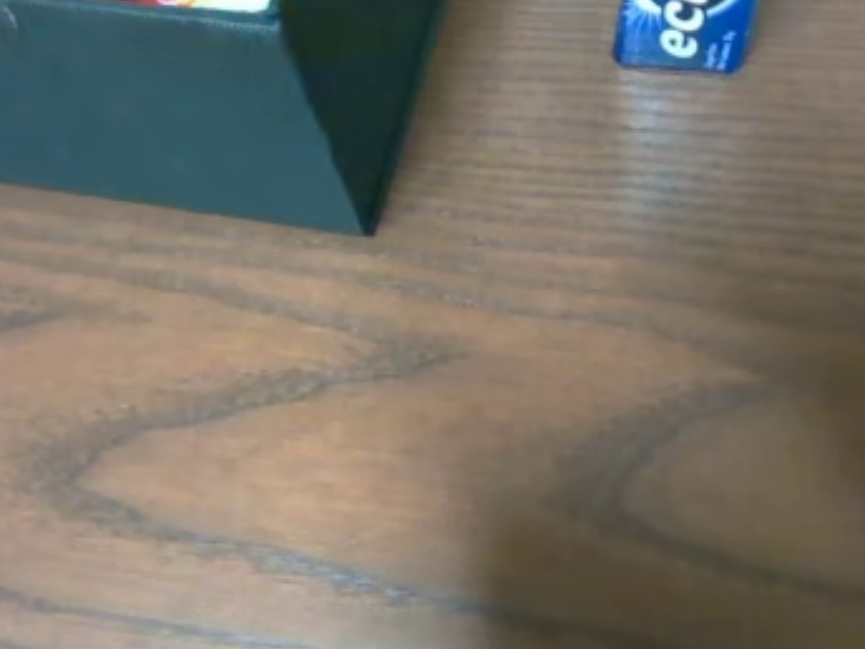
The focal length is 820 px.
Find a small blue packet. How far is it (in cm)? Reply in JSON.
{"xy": [687, 44], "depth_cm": 23.3}
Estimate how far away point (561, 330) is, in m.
0.216
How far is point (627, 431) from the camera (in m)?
0.206
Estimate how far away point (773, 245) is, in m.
0.221
